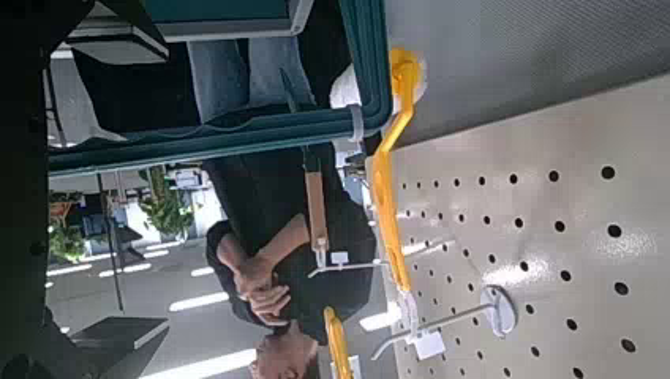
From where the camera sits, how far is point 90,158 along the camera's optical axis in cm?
12.3

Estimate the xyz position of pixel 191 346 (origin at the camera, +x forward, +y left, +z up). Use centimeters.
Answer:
(364.4, 155.2, -164.3)

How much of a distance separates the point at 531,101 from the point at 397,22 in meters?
0.219

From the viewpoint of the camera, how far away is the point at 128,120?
126.6cm

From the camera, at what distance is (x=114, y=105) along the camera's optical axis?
1242 mm

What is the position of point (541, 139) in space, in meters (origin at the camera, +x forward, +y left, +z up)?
(0.198, -0.118, 0.031)

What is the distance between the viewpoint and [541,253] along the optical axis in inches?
8.22

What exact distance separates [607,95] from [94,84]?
148.0 cm

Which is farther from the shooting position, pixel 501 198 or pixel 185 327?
pixel 185 327

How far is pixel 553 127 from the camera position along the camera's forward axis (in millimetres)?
189

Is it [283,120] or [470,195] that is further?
[470,195]

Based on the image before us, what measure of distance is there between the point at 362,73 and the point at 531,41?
0.151 m

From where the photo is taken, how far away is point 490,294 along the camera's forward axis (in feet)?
0.830

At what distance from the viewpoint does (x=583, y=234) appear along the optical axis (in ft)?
0.595

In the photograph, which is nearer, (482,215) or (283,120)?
(283,120)

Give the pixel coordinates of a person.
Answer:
(261, 237)

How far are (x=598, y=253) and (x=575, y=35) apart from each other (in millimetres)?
128

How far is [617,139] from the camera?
16.0cm
